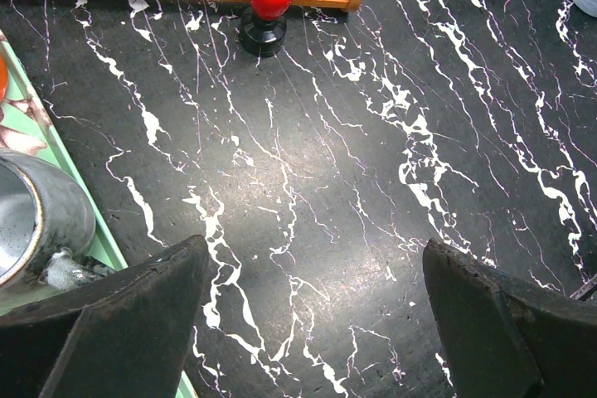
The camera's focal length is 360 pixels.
Q1. Forward gap along the gripper's pointing direction between gripper tips and the mint green tray at (27, 119)? Give it in millimeters. No need to be exact.
A1. ~135 mm

Q2. Side of the dull grey metallic cup at (44, 201) with respect to the end effector: left or right?
A2. left

Q3. In which direction and by how much should the end effector translate sideways to align with the mint green tray at (27, 119)? Give it in millimeters. No need to be exact.
A3. left 217 mm

Q4. How far forward of the tool tip is the dull grey metallic cup at (44, 201), along the tool axis? Give it in millimeters. No need to be exact.
A4. ~41 mm

